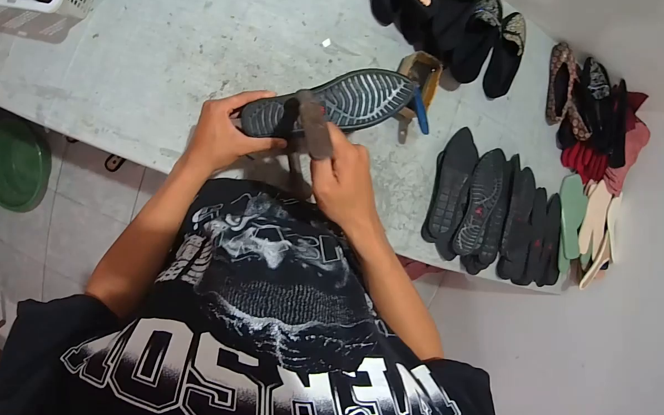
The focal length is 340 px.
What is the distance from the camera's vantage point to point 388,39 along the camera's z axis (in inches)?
25.20

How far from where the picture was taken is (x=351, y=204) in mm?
382

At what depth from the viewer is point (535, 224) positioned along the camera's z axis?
0.81 metres

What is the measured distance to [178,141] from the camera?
1.893 ft

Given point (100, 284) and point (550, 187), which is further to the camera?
point (550, 187)

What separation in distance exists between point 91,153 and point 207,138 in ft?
3.85

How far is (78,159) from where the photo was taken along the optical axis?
3.889 feet

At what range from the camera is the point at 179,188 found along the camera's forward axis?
1.345 feet

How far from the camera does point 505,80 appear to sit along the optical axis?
70.8 cm

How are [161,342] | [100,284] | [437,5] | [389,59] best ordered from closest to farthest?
[161,342] < [100,284] < [437,5] < [389,59]

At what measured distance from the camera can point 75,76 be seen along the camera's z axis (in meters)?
0.50

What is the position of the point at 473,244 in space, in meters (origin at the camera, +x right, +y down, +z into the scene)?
(0.318, 0.089, 0.722)

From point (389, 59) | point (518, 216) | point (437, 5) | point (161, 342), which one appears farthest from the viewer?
point (518, 216)

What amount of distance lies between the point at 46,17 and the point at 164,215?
22.25 inches

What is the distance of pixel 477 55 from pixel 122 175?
4.442 ft

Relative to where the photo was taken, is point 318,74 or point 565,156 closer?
point 318,74

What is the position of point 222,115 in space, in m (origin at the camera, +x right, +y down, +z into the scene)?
(-0.144, -0.119, 0.422)

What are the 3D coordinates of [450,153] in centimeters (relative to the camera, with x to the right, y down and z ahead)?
(26.0, -11.0, 70.7)

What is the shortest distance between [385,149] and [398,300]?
36.2 cm

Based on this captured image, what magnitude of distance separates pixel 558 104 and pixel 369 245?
70.7 centimetres

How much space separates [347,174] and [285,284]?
135mm

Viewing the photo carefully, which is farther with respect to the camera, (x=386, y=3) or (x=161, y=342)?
(x=386, y=3)

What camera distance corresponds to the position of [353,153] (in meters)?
0.38
